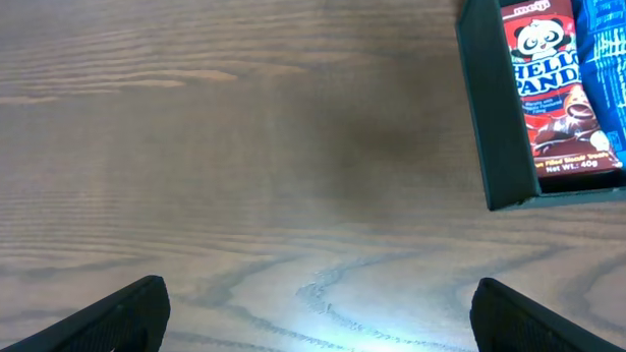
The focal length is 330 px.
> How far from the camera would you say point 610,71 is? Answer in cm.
about 22.7 centimeters
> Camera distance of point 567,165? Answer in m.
about 0.222 meters
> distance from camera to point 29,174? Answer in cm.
about 36.7 centimeters
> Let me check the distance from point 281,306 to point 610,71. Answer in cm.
about 30.9 centimeters
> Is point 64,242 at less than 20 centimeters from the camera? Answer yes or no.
no
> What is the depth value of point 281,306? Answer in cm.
about 29.0 centimeters
